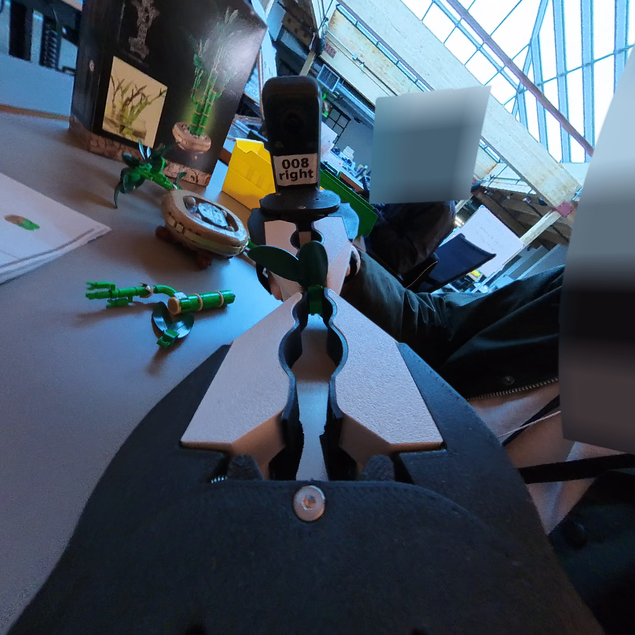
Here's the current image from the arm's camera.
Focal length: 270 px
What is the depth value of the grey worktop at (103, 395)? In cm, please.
16.8
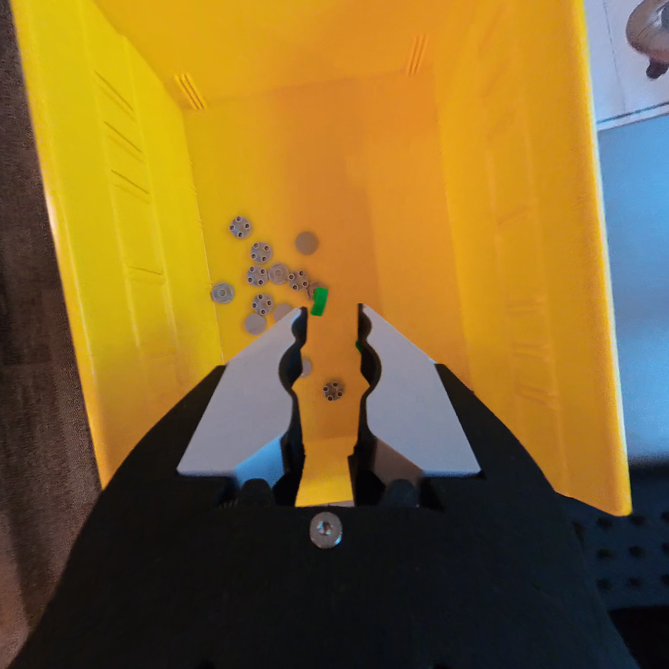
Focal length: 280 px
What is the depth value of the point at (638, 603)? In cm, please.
20.1
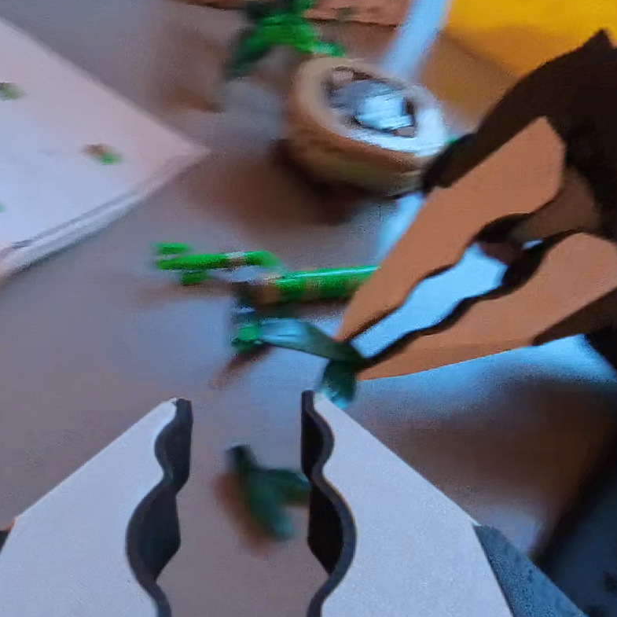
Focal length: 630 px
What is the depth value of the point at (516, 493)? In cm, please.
31.7
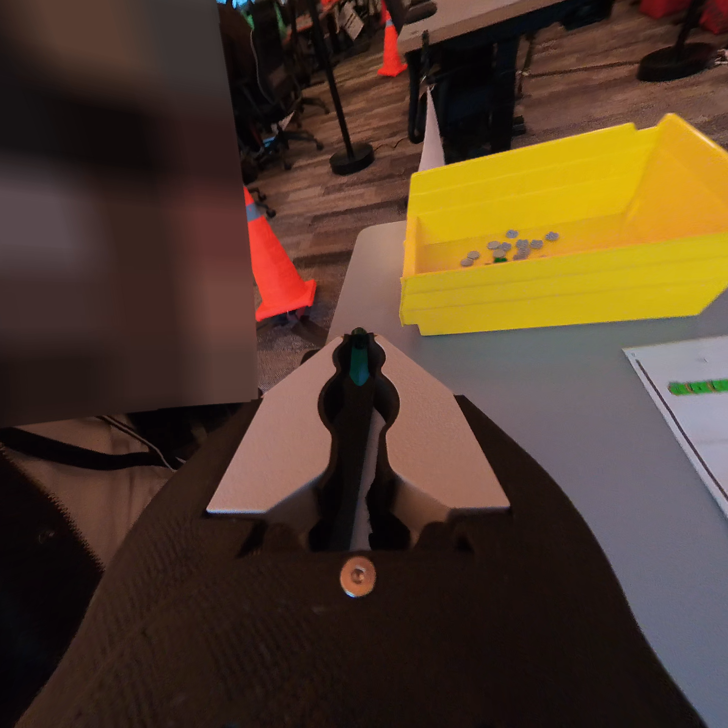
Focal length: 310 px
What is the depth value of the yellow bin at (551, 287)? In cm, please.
28.1
